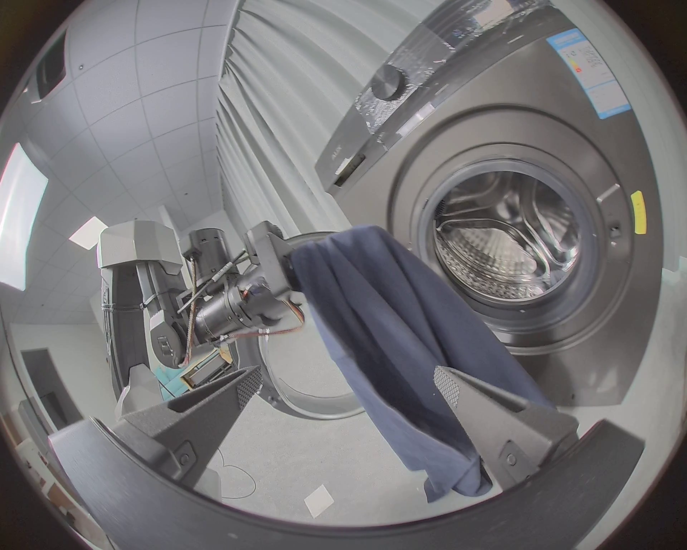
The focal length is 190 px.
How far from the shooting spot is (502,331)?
0.306 meters

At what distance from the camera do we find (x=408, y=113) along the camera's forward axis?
221mm

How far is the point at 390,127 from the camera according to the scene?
0.255 meters

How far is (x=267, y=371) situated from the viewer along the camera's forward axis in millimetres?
365

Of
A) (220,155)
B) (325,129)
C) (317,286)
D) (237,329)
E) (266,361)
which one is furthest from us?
(220,155)

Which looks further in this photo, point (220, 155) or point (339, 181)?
point (220, 155)

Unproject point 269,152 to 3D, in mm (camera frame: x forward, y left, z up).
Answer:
(1252, 594, 967)

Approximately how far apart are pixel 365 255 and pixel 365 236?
0.017m

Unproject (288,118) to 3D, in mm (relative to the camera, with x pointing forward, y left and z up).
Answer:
(1005, 381, 1061)

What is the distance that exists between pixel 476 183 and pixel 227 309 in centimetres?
63.2

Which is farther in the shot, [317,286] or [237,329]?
[237,329]

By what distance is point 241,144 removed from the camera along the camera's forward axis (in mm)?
1427

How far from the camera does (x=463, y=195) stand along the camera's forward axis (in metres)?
0.482

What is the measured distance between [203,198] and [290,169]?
3018 mm

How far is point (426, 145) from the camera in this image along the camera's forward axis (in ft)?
0.809

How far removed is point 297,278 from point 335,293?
0.109 ft

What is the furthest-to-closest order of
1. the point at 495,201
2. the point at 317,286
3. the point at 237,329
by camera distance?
1. the point at 495,201
2. the point at 237,329
3. the point at 317,286

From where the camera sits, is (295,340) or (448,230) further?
(448,230)

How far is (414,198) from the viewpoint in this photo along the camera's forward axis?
0.324m

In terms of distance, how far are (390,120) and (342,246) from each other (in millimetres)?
256

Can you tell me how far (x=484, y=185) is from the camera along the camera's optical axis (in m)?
0.415

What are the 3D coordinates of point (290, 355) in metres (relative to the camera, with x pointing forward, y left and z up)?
(0.369, 0.116, -0.174)

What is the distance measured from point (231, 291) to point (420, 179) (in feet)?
1.089
